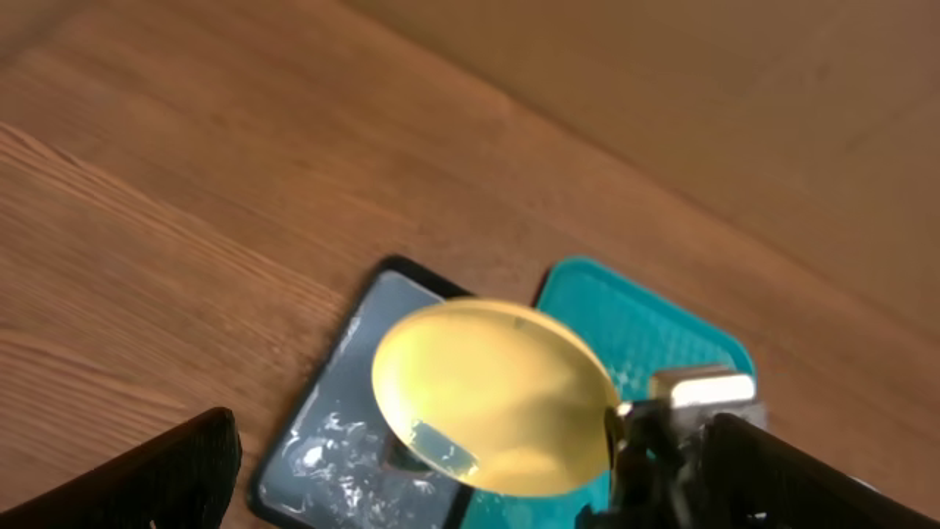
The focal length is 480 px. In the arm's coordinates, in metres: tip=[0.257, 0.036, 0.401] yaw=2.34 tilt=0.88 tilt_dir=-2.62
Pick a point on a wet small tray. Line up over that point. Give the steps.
Wet small tray: at (331, 443)
Where the gripper would land: (343, 454)
Error right in the image ≈ -0.012 m
Error up in the image ≈ 0.009 m
Image right, in the arm's axes = (cos(yaw), sin(yaw)) = (cos(2.34), sin(2.34)) = (-0.696, 0.718)
Image up, in the arm's axes = (-sin(yaw), cos(yaw)) = (-0.718, -0.696)
Move = error right × image right + error up × image up = -0.012 × (-0.696, 0.718) + 0.009 × (-0.718, -0.696) = (0.002, -0.015) m
New position = tip + move = (0.257, 0.036) + (0.002, -0.015) = (0.259, 0.021) m
Distance to move = √(0.002² + (-0.015)²) = 0.015 m
Lined up before the move (within 0.02 m)? 0.015 < 0.02, so yes
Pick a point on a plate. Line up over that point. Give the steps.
Plate: at (492, 388)
Where the gripper would land: (343, 454)
Error right in the image ≈ 0.096 m
Error up in the image ≈ 0.046 m
Image right, in the arm's axes = (cos(yaw), sin(yaw)) = (cos(2.34), sin(2.34)) = (-0.696, 0.718)
Image up, in the arm's axes = (-sin(yaw), cos(yaw)) = (-0.718, -0.696)
Move = error right × image right + error up × image up = 0.096 × (-0.696, 0.718) + 0.046 × (-0.718, -0.696) = (-0.100, 0.037) m
New position = tip + move = (0.257, 0.036) + (-0.100, 0.037) = (0.157, 0.073) m
Distance to move = √((-0.100)² + 0.037²) = 0.107 m
Lined up before the move (within 0.02 m)? 0.107 ≥ 0.02, so no
